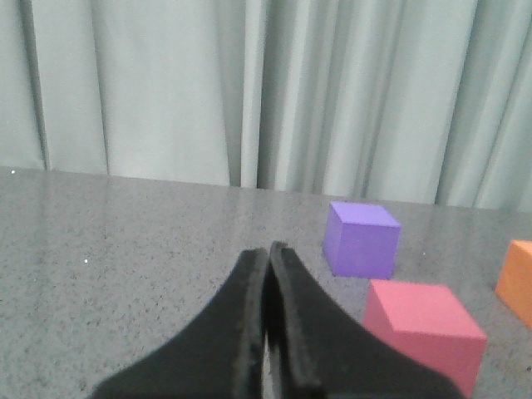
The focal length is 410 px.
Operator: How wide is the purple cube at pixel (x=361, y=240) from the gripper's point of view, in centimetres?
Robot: 8.3 cm
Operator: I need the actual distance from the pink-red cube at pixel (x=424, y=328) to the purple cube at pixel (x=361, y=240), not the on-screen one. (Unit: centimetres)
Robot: 16.4 cm
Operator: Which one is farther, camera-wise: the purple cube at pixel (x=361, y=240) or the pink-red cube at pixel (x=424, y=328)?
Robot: the purple cube
